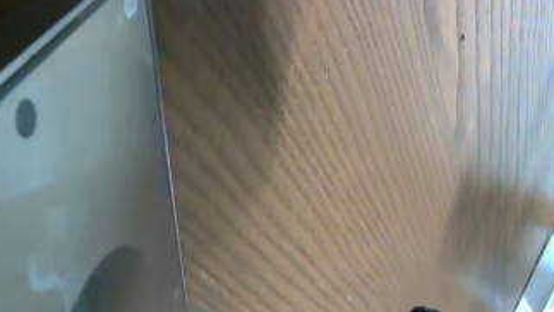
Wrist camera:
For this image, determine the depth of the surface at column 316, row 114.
147 mm
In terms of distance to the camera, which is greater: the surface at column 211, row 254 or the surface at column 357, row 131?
the surface at column 357, row 131
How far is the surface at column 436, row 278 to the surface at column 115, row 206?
256 mm
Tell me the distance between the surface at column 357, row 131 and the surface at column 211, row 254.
64 mm
